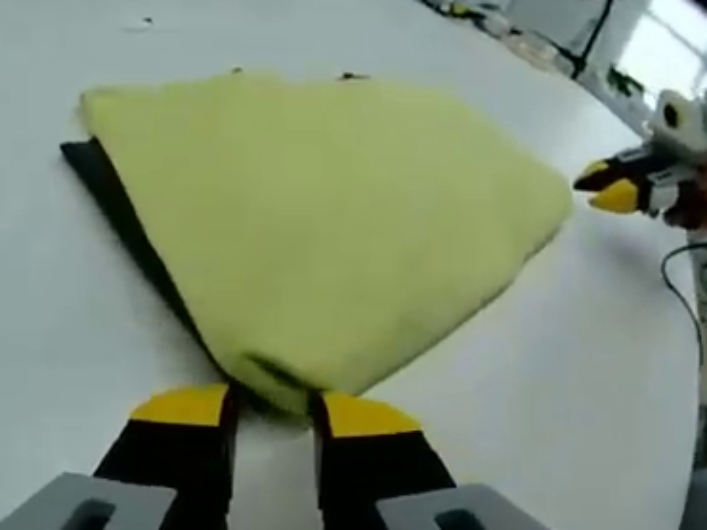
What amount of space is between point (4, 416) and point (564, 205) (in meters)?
0.405

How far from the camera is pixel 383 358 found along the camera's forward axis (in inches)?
6.09

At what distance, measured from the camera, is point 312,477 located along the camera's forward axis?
119mm

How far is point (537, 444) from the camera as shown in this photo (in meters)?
0.165

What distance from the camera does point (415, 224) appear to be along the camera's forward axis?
0.218 meters

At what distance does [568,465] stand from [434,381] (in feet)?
0.297

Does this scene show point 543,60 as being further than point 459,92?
Yes

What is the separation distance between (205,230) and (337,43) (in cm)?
35.9

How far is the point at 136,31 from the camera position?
26.4 centimetres

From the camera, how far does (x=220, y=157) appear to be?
0.188 metres

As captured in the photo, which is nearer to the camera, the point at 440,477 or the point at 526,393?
the point at 440,477

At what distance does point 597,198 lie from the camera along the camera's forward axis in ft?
1.063

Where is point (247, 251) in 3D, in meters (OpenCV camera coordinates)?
(-0.042, -0.005, 0.158)

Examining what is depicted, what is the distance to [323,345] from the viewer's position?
0.144 m

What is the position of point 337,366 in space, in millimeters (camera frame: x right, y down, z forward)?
(-5, 36, 141)

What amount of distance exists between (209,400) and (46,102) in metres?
0.202

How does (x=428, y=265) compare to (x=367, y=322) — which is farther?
(x=428, y=265)

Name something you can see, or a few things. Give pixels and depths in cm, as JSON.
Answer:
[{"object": "dark template", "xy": [109, 203], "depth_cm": 14.8}, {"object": "folded yellow garment", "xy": [321, 222], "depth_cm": 18.7}]
